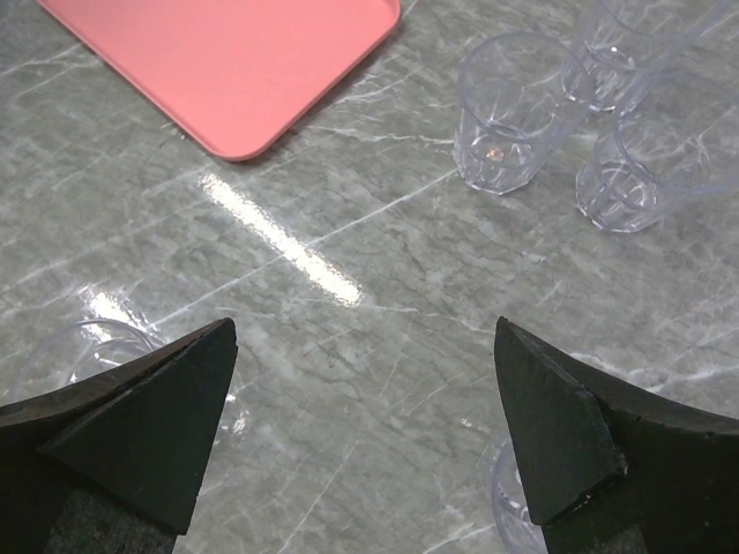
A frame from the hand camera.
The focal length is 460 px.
Where does the pink tray at x=234, y=68 sit laterally compared with the fingertips?
Answer:
Left by 124 mm
After a 250 mm push forward along its pointing axis, is the end effector still shy of the pink tray at x=234, y=68? (yes/no)
Answer:
Yes
